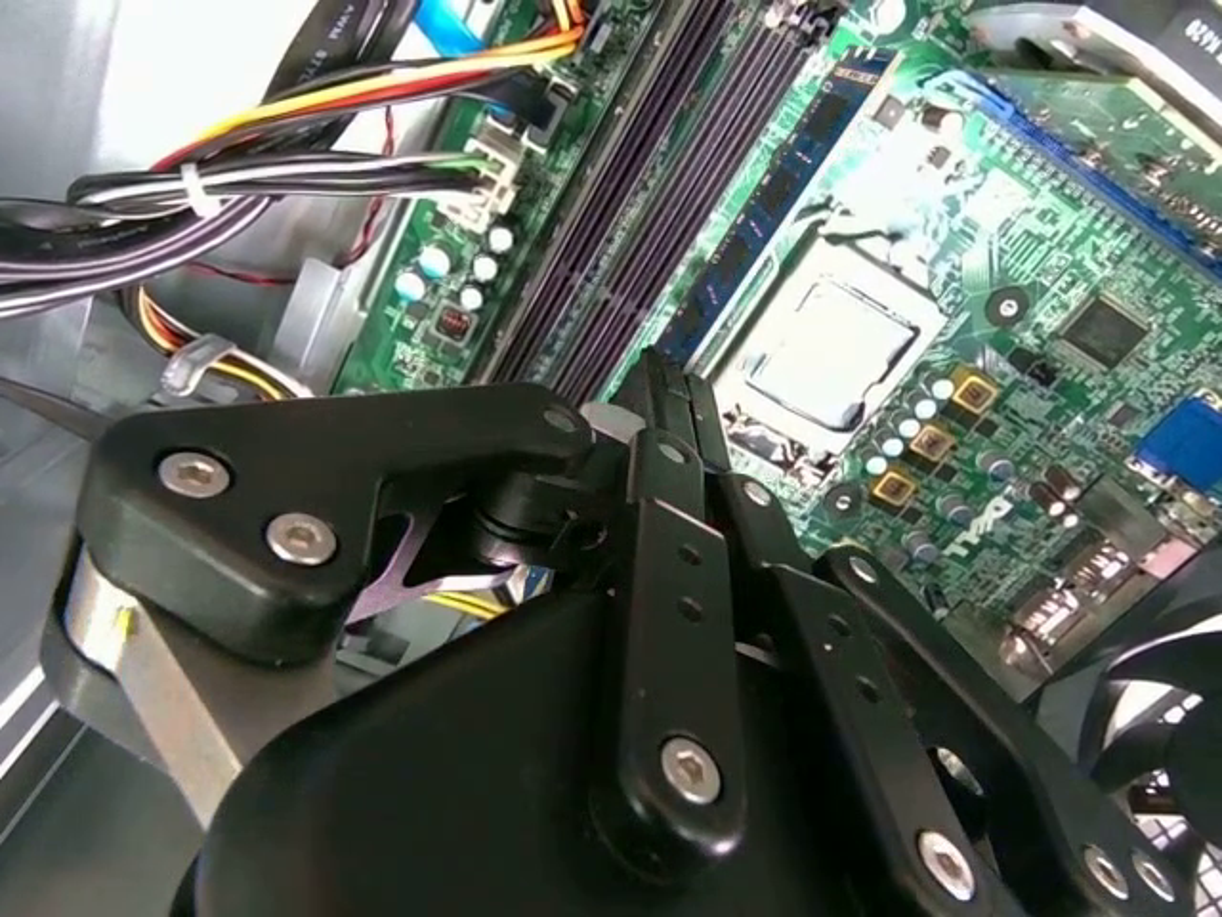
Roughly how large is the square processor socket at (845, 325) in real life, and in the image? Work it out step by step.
Physical size: about 5.4 cm
Edge pixels: (775, 429), (886, 266)
Size in the image = sqrt((886 - 775)^2 + (429 - 266)^2) = 197 px
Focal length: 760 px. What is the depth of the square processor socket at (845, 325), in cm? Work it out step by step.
Depth = focal length * physical size / size in the image = 760 * 5.4 / 197 = 20.8 cm
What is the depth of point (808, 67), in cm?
18.1
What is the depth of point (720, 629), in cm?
8.2
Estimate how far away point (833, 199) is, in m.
0.197
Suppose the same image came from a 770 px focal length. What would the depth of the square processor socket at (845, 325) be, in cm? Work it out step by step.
Depth = focal length * physical size / size in the image = 770 * 5.4 / 197 = 21.1 cm
